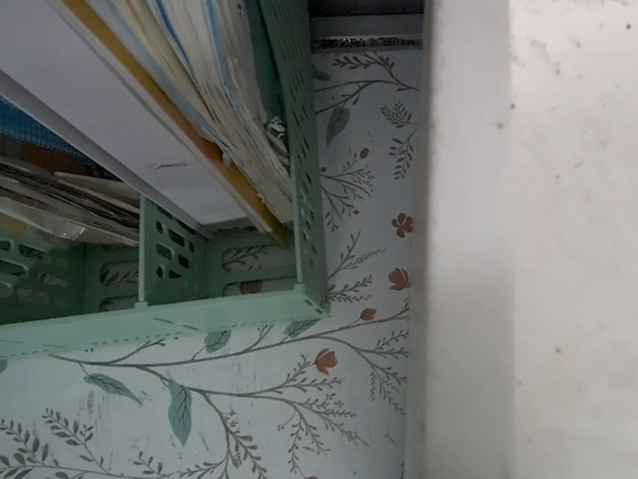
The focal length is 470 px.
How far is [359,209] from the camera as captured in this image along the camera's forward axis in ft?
1.199

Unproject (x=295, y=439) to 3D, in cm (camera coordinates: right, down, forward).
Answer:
(-1.2, 12.6, 33.4)

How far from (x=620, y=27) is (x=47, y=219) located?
32.8 centimetres

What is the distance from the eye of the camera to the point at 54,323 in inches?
11.56

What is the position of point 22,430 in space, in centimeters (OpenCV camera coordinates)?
(-18.3, 11.6, 37.2)

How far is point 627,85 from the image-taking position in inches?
4.13

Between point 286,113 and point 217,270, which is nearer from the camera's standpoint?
point 286,113

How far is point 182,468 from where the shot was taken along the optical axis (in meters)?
0.345

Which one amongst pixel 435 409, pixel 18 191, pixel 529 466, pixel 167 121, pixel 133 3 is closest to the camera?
pixel 435 409

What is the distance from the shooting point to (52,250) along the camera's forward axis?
36.0 cm

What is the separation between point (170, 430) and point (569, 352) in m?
0.311

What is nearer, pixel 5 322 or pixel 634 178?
pixel 634 178

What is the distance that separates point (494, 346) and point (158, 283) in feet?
0.848

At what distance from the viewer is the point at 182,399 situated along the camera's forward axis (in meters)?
0.355

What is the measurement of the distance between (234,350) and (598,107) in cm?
29.9

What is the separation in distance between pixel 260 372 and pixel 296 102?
0.173m

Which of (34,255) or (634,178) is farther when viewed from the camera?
(34,255)

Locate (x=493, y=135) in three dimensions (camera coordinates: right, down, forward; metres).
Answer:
(0.031, -0.018, 0.079)

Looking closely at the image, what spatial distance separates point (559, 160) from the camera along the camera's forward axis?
0.103 meters

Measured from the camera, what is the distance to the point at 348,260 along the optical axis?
14.08 inches

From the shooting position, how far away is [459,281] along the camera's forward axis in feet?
0.242

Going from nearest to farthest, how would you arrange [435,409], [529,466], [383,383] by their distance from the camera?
[435,409] < [529,466] < [383,383]

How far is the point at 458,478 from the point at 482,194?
0.139ft
